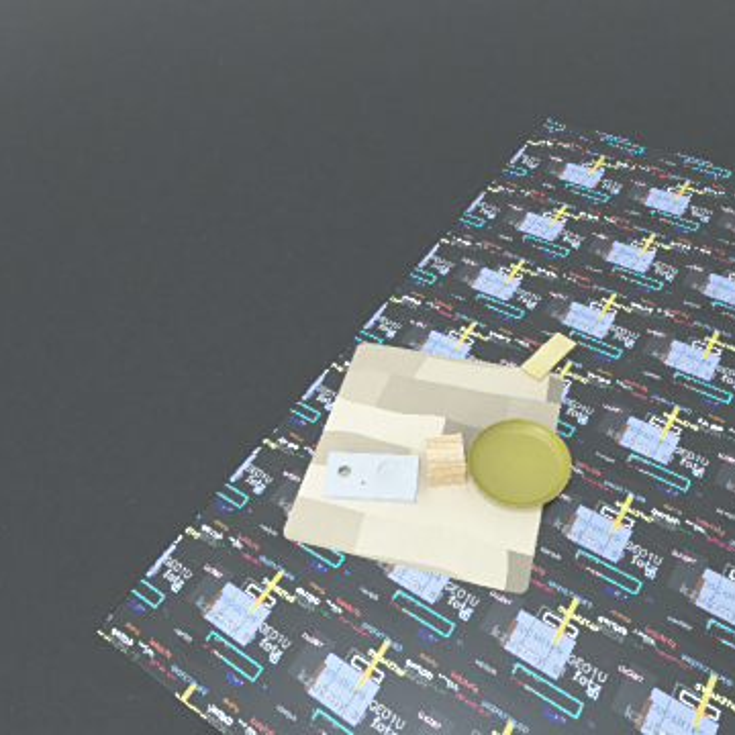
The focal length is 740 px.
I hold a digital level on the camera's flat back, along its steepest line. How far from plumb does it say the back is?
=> 51°
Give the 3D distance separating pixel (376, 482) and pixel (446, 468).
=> 95 mm
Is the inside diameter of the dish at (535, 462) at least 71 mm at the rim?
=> Yes
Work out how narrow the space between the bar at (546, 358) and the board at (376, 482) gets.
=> 208 mm
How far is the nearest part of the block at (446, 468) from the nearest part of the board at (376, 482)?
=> 10 mm
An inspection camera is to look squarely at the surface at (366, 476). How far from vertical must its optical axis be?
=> 0°
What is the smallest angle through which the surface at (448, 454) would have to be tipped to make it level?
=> 0°
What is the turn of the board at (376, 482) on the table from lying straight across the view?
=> 7°
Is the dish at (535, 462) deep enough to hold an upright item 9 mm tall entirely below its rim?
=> Yes
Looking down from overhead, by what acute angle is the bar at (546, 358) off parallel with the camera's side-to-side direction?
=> 44°
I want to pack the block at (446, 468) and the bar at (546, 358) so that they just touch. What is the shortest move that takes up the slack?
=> 162 mm
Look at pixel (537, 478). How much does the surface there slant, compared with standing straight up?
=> 90°
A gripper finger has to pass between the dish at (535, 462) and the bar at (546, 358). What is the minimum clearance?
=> 82 mm
